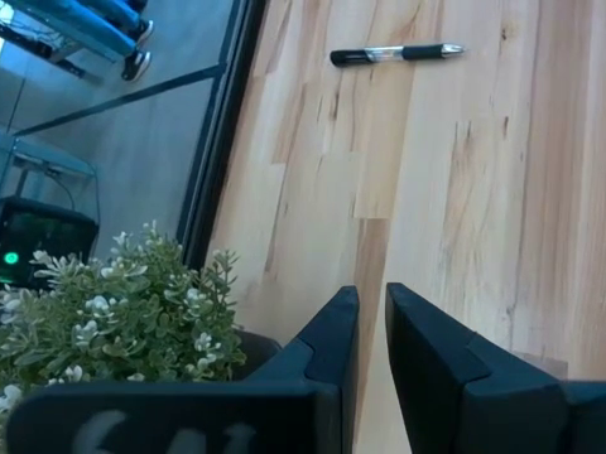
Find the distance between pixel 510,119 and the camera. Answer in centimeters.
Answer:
Approximately 28.4 cm.
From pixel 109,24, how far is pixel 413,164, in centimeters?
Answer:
I get 305.7 cm.
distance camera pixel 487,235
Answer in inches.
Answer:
10.8 in.
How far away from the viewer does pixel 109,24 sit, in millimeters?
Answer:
That's 2756 mm.
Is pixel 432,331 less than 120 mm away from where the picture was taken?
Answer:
yes
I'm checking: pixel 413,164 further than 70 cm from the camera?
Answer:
no
